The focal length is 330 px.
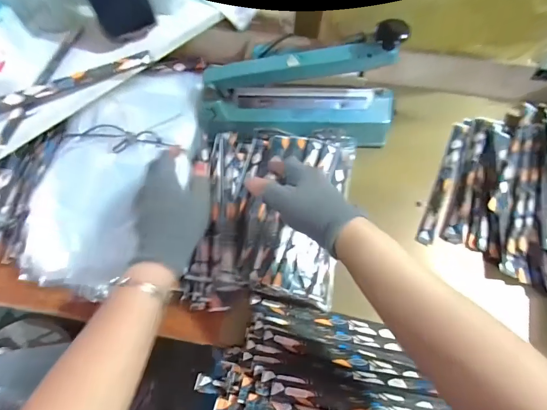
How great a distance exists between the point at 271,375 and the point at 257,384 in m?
0.020

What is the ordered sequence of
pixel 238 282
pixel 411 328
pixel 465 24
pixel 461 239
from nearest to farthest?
pixel 411 328 < pixel 238 282 < pixel 461 239 < pixel 465 24

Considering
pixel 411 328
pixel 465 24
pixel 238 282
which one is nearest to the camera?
pixel 411 328

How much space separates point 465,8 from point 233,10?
0.368 metres

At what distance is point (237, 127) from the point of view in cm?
54.5

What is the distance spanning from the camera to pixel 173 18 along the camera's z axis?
20.21 inches

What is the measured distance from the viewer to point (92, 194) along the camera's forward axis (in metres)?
0.454

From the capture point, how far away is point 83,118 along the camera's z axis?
19.27 inches

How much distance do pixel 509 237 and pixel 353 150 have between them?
253 millimetres

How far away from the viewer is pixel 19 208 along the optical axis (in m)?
0.466

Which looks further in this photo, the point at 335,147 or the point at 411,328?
the point at 335,147

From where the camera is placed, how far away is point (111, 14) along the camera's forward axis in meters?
0.475

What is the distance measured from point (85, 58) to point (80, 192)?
21.3 cm

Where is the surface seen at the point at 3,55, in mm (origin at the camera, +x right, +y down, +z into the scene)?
(-328, -181, 401)

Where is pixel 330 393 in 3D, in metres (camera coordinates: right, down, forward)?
(0.064, 0.212, 0.372)

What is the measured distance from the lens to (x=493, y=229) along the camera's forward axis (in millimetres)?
485

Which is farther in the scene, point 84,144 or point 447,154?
point 447,154

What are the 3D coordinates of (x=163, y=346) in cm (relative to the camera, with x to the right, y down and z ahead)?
(-26.1, 33.7, 78.6)

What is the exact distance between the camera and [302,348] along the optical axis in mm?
407

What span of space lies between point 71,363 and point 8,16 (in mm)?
477

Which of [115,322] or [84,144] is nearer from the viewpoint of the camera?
[115,322]

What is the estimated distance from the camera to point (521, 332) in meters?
0.446

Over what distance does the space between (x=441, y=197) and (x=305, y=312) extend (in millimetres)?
282
